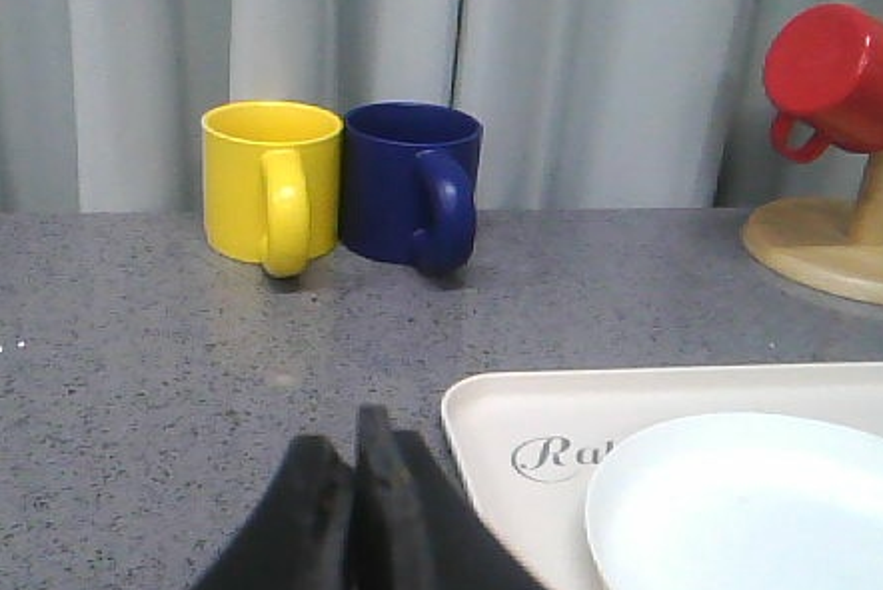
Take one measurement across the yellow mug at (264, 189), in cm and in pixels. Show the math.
Physical span ≈ 8.4 cm
Edges: (204, 189), (338, 189)
Span in the image = 338 - 204 = 134 px
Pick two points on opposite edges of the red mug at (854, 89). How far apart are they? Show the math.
Physical span ≈ 8.8 cm
Edges: (844, 4), (863, 152)
Span in the image = √((863 - 844)² + (152 - 4)²) = 149 px
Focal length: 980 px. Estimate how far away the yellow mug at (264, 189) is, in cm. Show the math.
Depth = focal length · physical span / span in the image = 980 · 8.4 / 134 = 61.4 cm
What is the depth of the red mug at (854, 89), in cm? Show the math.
Depth = focal length · physical span / span in the image = 980 · 8.8 / 149 = 57.9 cm
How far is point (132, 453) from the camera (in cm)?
43.4
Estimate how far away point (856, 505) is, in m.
0.41
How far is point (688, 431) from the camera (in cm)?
43.2
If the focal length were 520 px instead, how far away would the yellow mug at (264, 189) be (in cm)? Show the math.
Depth = focal length · physical span / span in the image = 520 · 8.4 / 134 = 32.6 cm
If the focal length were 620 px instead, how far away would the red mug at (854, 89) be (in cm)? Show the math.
Depth = focal length · physical span / span in the image = 620 · 8.8 / 149 = 36.6 cm
